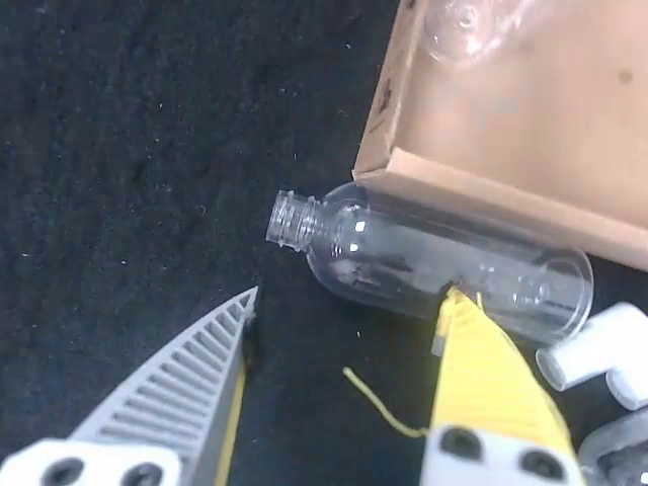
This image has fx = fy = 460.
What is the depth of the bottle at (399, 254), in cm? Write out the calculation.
True size ≈ 11.9 cm
Edge pixels: (270, 218), (589, 309)
Size in the image = √((589 - 270)² + (309 - 218)²) = 332 px
Depth = focal length · true size / size in the image = 460 · 11.9 / 332 = 16.5 cm
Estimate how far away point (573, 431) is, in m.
0.197
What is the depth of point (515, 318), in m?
0.166
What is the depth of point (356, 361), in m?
0.190
